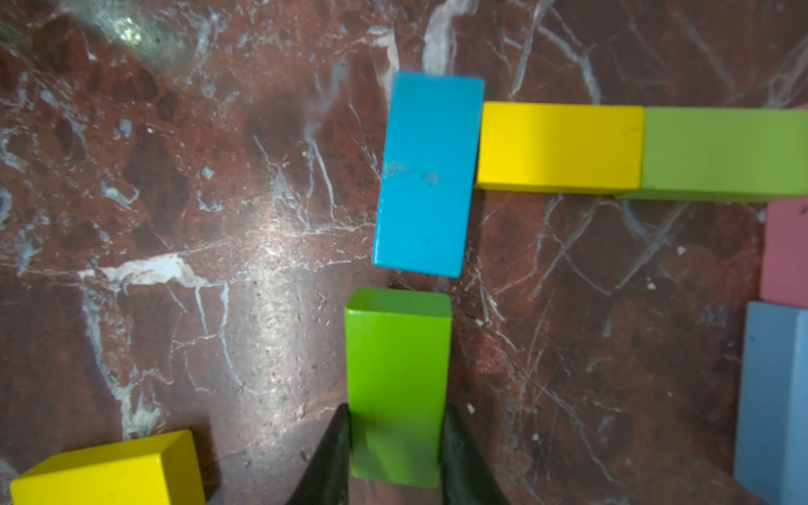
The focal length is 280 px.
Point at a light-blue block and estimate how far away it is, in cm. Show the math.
Pixel: (436, 106)
Endpoints: (383, 168), (473, 179)
Size in pixels = sqrt((473 - 383)^2 + (179 - 168)^2) = 91 px
Real size: about 2.9 cm
Distance = focal length * real size / size in pixels = 280 * 2.9 / 91 = 8.9 cm
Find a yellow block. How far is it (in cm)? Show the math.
Pixel: (548, 148)
Endpoints: (480, 146), (642, 151)
Size in pixels = sqrt((642 - 480)^2 + (151 - 146)^2) = 162 px
Real size: about 5.0 cm
Distance = focal length * real size / size in pixels = 280 * 5.0 / 162 = 8.6 cm
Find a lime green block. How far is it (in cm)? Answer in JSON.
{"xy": [397, 323], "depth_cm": 7.6}
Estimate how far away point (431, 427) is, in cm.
8.6
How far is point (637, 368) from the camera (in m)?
0.103
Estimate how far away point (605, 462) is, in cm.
10.5
